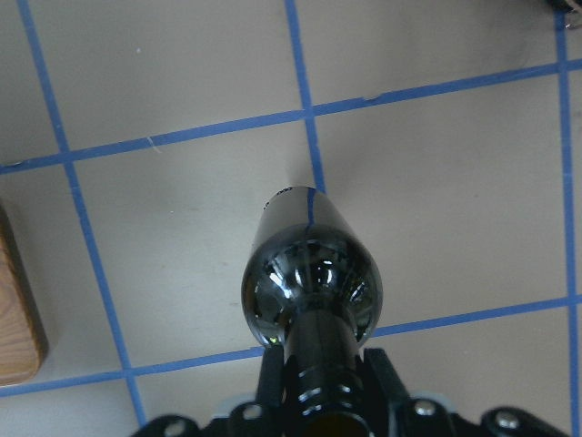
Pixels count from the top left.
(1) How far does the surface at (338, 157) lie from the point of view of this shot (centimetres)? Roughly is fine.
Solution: 40 cm
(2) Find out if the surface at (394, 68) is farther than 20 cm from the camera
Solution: yep
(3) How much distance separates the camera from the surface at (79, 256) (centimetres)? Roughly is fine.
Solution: 42 cm
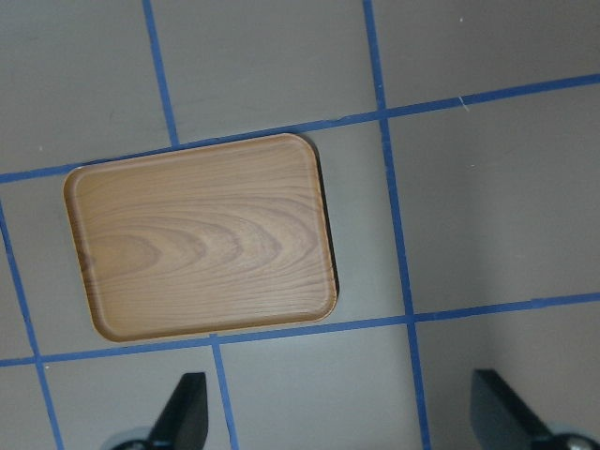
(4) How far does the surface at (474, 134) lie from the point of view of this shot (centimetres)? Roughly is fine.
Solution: 47 cm
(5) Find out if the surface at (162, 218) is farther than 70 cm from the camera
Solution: nope
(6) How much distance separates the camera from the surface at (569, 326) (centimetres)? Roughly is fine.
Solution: 49 cm
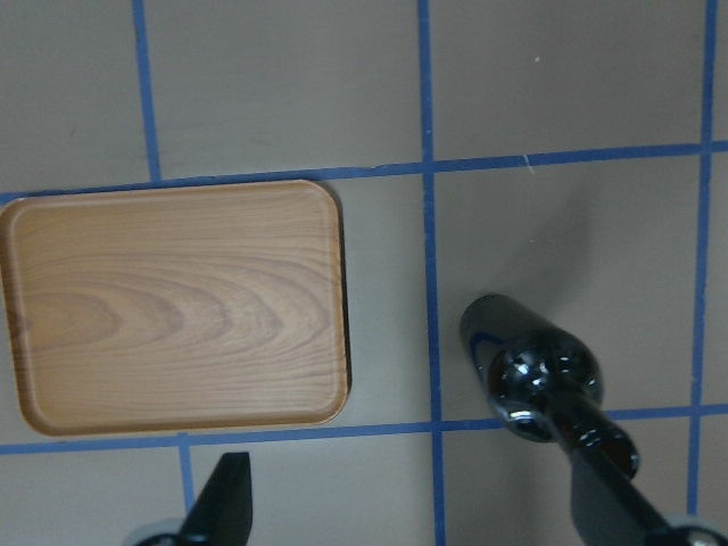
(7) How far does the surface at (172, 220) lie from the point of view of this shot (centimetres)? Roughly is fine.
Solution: 46 cm
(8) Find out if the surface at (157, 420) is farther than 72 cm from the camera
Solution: nope
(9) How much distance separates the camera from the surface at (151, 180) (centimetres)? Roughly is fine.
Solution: 46 cm
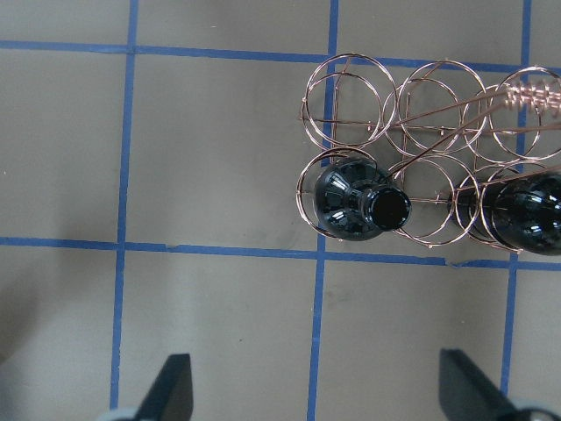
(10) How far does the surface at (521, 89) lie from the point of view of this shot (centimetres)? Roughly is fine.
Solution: 18 cm
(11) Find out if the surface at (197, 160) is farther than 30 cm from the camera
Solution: yep
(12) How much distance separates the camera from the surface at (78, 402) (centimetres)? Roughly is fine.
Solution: 50 cm
